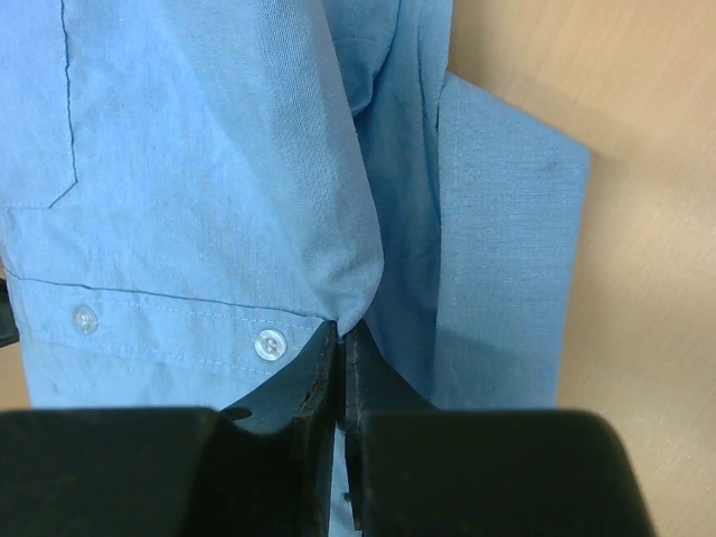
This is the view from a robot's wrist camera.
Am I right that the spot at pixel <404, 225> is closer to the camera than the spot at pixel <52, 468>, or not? No
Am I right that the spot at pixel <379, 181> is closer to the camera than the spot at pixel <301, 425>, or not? No
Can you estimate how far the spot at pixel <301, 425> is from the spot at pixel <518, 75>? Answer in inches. Roughly 5.1 inches
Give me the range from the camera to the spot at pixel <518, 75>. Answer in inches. Roughly 5.6 inches
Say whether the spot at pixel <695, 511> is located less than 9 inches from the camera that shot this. Yes
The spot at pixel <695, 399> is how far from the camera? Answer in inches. Roughly 5.4 inches
